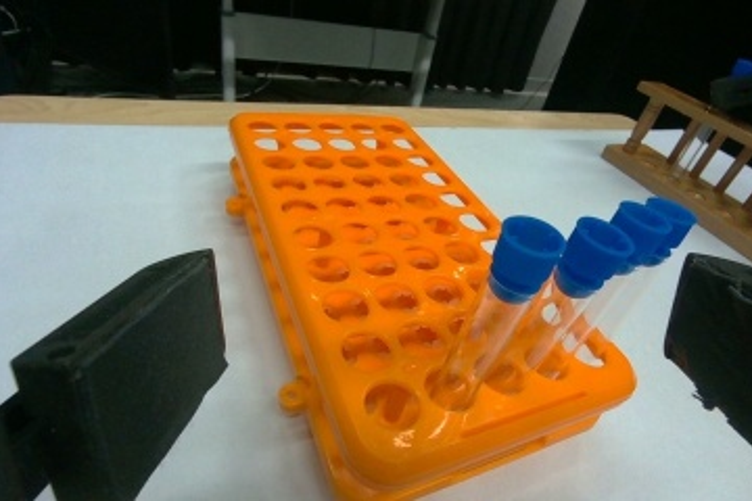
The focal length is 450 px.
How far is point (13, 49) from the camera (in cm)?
129.2
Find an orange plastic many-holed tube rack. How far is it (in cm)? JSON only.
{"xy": [374, 232], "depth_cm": 22.1}
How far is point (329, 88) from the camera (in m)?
2.140
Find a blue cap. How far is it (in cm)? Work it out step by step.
Position in the image: (529, 249)
Endpoints: (513, 300), (537, 221)
Size in the image = √((537 − 513)² + (300 − 221)²) = 83 px
Actual size ≈ 2.1 cm
Distance = focal length × actual size / size in the image = 450 × 2.1 / 83 = 11.4 cm
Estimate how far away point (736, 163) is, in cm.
43.3
